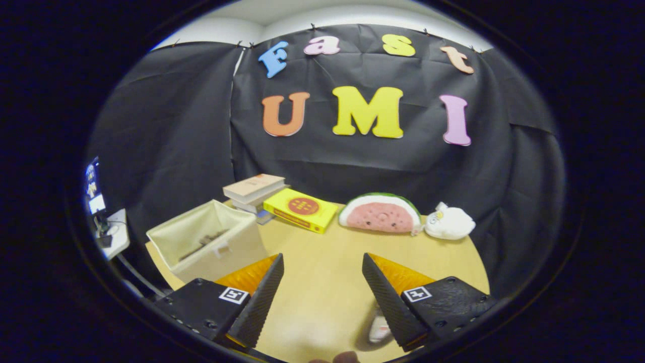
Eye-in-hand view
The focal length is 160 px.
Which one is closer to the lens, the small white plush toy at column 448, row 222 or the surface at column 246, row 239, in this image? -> The surface at column 246, row 239
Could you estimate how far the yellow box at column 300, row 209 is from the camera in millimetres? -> 591 mm
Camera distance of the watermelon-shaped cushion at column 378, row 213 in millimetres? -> 519 mm
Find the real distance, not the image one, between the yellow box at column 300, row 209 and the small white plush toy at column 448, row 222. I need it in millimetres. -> 541 mm
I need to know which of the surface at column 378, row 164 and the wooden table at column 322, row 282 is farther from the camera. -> The surface at column 378, row 164
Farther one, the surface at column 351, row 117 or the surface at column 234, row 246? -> The surface at column 351, row 117
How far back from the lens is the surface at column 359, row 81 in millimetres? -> 670 mm
